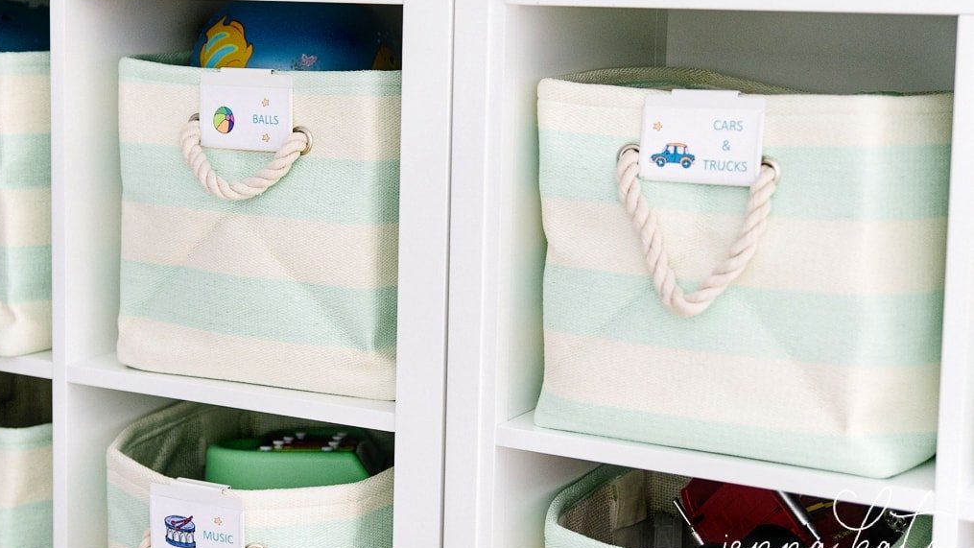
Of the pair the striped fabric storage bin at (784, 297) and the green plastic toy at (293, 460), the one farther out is the green plastic toy.
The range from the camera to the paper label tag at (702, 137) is 179 cm.
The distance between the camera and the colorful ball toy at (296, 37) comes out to 206 cm.
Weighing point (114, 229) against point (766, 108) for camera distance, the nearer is point (766, 108).
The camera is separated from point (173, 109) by 201 cm.
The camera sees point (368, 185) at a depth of 192 cm.
